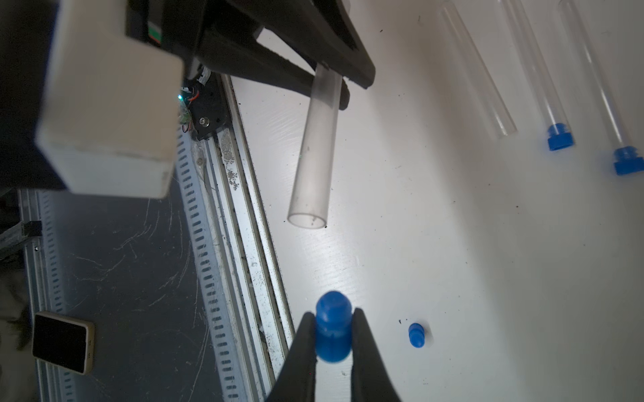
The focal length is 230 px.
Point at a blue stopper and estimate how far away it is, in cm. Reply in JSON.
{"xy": [334, 316], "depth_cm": 8.4}
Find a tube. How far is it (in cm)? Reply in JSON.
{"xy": [560, 136], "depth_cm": 20.4}
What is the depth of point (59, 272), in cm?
43.5
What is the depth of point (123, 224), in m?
0.386
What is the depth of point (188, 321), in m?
0.335
